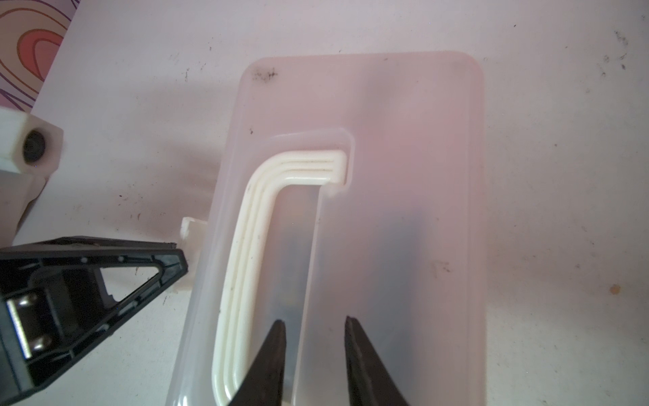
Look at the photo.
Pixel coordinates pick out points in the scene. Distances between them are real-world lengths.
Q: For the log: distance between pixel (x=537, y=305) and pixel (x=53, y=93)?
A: The distance is about 72 cm.
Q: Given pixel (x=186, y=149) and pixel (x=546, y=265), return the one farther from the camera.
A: That's pixel (x=186, y=149).
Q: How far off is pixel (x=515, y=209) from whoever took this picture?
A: It's roughly 21 cm from the lens.
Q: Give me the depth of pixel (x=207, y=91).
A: I'd say 32 cm.
